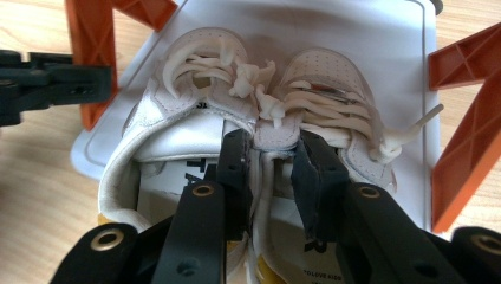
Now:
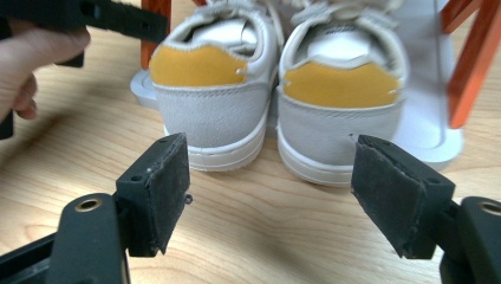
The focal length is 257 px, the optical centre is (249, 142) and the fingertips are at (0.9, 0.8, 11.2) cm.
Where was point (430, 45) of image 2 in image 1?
[416, 103]
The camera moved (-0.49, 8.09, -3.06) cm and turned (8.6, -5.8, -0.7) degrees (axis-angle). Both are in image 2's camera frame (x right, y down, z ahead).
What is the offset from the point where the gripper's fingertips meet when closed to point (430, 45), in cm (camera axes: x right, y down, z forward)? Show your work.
Same point in image 1: (416, 103)
Lens distortion: small
Without the rotation = (416, 103) rotated by (-8.6, 5.8, 0.7) degrees = (454, 143)
Shift in y = 143 - 45 = 98 px
Pixels from centre = 143 - 142 = 1 px
Depth = (focal length * move down - pixels from centre * move ahead) / shift = (257 * 8.09 - 1 * (-3.06)) / 98 = (2079.13 - (-3.06)) / 98 = 2082.19 / 98 = 21.2 cm
Right of the camera ≈ 15.1 cm
Down from the camera ≈ -8.1 cm
From the fingertips = (right, down, depth) - fingertips = (15.1, -8.1, 21.2) - (0.9, 0.8, 11.2) = (14.2, -8.9, 10.0) cm
Would closing now pinch that exact spot? no
